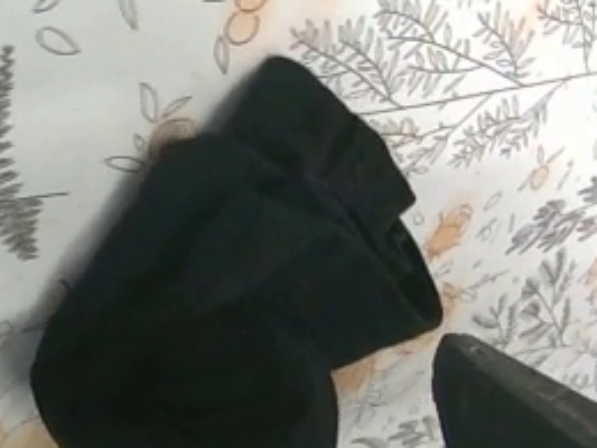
Prompt: I want the one farther from the camera, the surface at (363,403) or the surface at (115,373).
Response: the surface at (363,403)

Prompt: Tell me the distance from the camera to the surface at (494,168). [millimeters]
Response: 307 millimeters

Prompt: please estimate depth for the surface at (593,364)
[millimeters]
Response: 477 millimeters

Prompt: I'm checking: the surface at (189,58) further than 340 millimeters from the camera? Return a boolean.
Response: false

Prompt: Find the depth of the surface at (435,313). [millimeters]
Response: 256 millimeters

Prompt: Does the surface at (513,72) lie beyond 690 millimeters of the camera? Return a boolean.
Response: false

